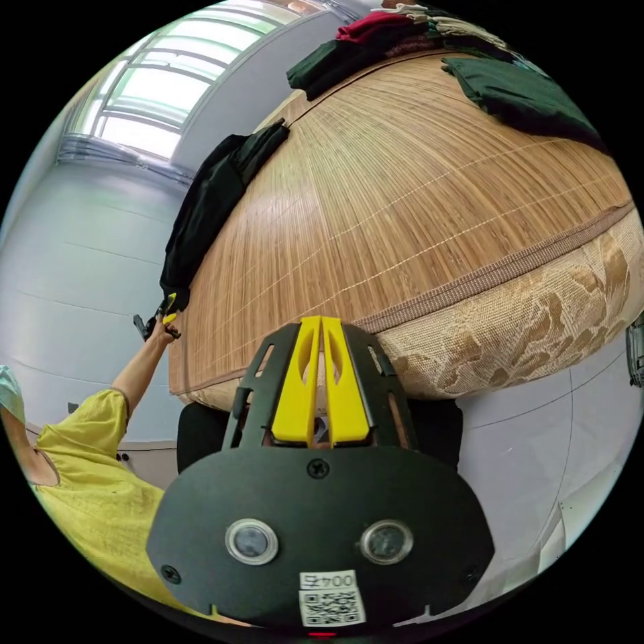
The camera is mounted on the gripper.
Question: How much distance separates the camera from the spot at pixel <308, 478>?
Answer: 4.2 centimeters

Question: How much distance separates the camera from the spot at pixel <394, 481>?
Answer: 4.0 centimeters

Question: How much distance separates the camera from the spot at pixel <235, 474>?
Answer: 4.1 centimeters

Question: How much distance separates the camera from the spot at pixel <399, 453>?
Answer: 4.7 centimeters

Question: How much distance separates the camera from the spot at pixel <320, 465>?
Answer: 4.7 centimeters

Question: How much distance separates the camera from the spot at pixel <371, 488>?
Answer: 3.9 centimeters

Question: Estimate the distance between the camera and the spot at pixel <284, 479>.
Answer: 4.2 centimeters

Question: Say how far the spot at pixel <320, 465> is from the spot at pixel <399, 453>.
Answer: 2.4 centimeters

